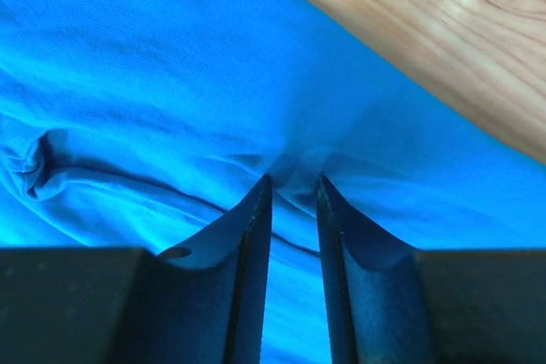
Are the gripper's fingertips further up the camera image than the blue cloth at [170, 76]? No.
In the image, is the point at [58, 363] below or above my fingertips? Below.
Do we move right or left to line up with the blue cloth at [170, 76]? Left.
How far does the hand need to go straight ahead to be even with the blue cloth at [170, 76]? 0.8cm.
